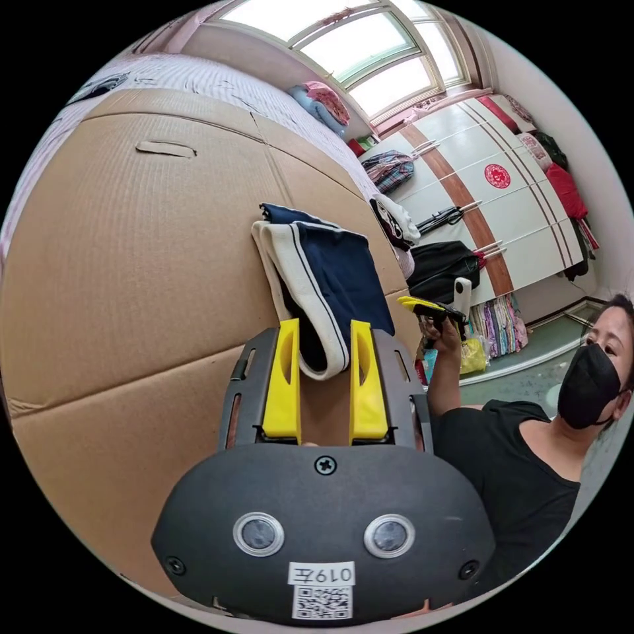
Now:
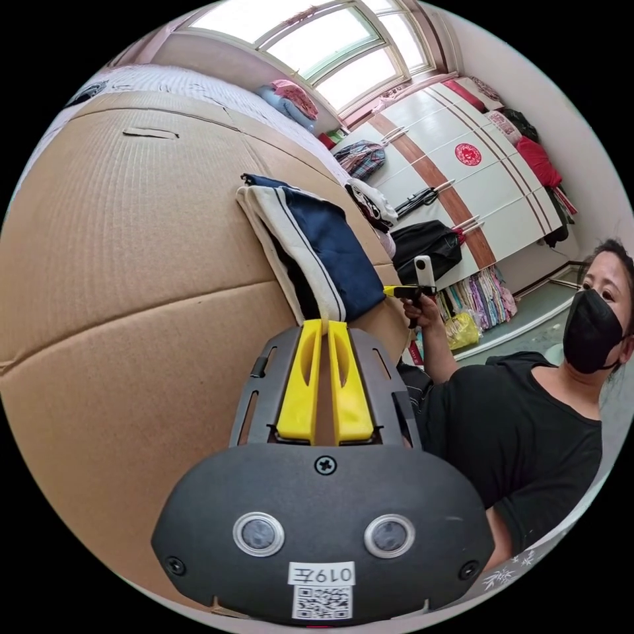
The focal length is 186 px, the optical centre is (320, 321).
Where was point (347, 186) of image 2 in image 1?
[371, 201]
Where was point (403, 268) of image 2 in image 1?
[418, 286]
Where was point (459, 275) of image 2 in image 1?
[475, 300]
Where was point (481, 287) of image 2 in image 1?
[495, 314]
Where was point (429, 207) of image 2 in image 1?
[453, 226]
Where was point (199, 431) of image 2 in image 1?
hidden
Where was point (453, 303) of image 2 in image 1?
[465, 327]
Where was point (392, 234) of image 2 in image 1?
[413, 250]
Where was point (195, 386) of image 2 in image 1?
[209, 435]
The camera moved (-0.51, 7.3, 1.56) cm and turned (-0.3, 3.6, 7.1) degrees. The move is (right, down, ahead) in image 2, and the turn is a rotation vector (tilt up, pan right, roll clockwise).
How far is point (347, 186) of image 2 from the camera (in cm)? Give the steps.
Same point in image 1: (371, 201)
Lens distortion: too large to triangulate
Estimated depth ≈ 103.4 cm
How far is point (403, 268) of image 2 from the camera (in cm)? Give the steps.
Same point in image 1: (418, 286)
Lens distortion: too large to triangulate
Estimated depth ≈ 199.7 cm
